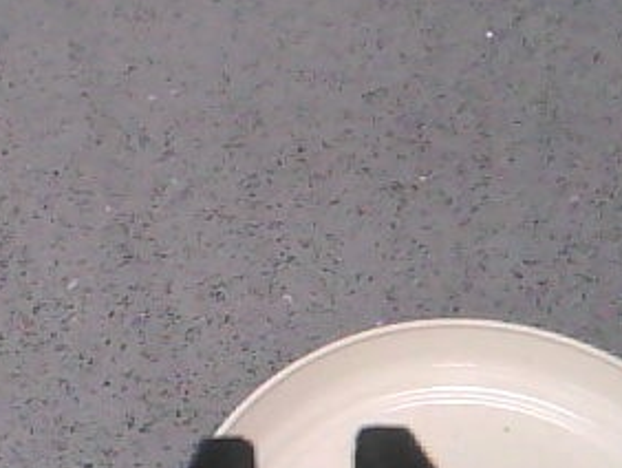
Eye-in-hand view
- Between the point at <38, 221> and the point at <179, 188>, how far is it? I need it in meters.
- Approximately 0.063 m.
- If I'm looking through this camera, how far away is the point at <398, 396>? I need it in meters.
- Looks like 0.394 m.
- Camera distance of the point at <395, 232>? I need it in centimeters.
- Its depth is about 46.7 cm.
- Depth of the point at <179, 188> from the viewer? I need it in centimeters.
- I'd estimate 49.0 cm.
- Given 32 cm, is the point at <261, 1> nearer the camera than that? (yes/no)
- No.
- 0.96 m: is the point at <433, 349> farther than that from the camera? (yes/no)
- No.
